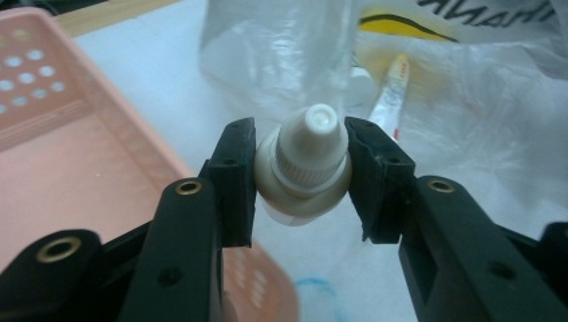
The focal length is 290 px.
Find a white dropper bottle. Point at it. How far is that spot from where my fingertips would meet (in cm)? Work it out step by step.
Where the fingertips would meet: at (297, 148), depth ≈ 10.8 cm
White dropper bottle: at (302, 163), depth ≈ 8.6 cm
Ahead = object depth − fingertip depth = 8.6 − 10.8 = -2.2 cm
Right of the fingertips ≈ 0.1 cm
Down from the fingertips ≈ 0.5 cm
Distance = √(ahead² + right² + down²) = √((-2.2)² + 0.1² + 0.5²) = 2.3 cm
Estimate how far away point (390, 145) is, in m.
0.090
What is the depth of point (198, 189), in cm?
7.6
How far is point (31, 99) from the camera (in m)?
0.248
